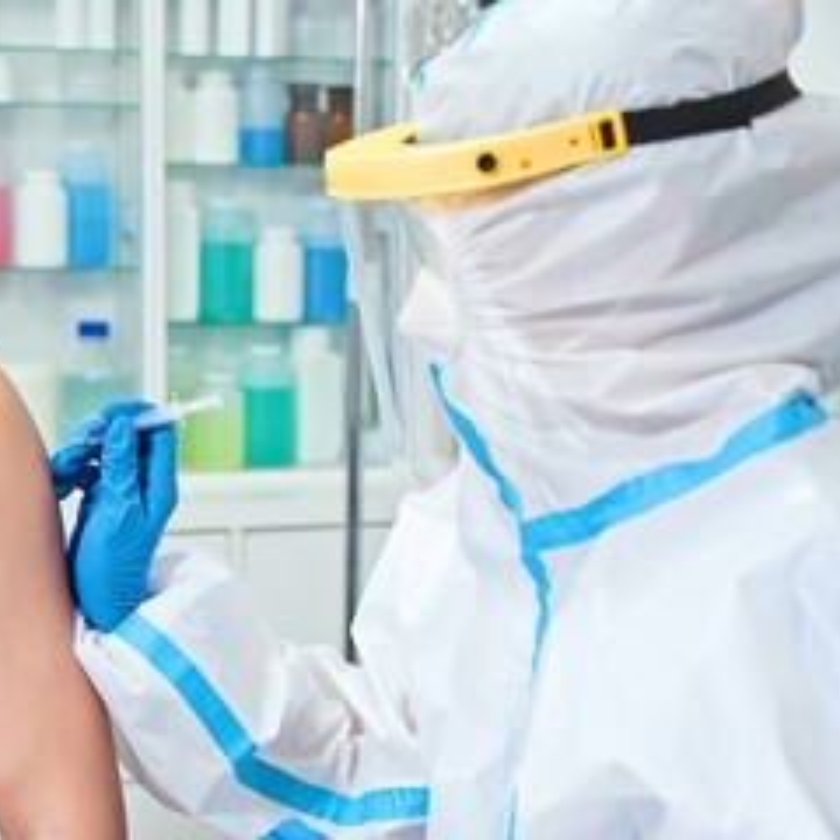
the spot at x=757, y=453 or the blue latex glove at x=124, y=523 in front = spot at x=757, y=453
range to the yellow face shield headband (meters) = 0.793
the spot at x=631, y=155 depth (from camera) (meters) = 0.783
